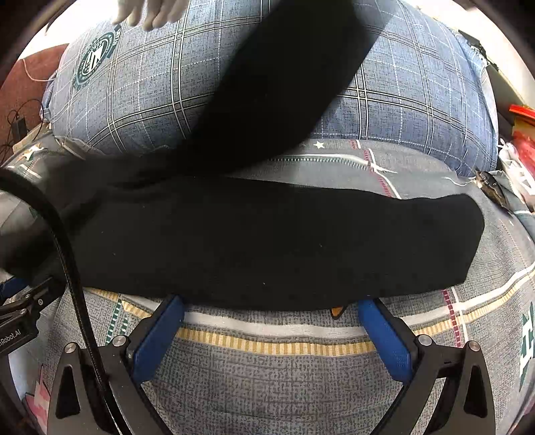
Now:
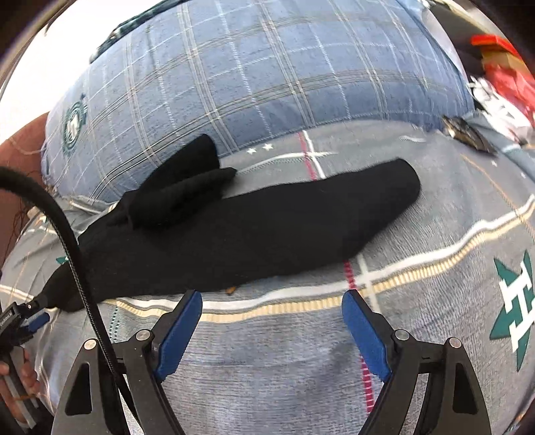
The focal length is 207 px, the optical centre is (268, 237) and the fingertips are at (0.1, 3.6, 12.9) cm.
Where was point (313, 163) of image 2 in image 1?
[382, 177]
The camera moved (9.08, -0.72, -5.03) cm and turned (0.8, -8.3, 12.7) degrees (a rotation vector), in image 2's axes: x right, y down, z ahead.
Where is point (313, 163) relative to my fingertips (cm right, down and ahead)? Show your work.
Same point in image 1: (382, 177)
Lens distortion: too large to triangulate
Depth ≈ 24.5 cm
Right of the camera ≈ 5.6 cm
Down from the camera ≈ -9.3 cm
From the fingertips = (right, down, depth) - fingertips = (5.6, -9.3, 24.5) - (0.1, 3.6, 12.9) = (5.5, -12.9, 11.6) cm
Is that point where the fingertips would close? no
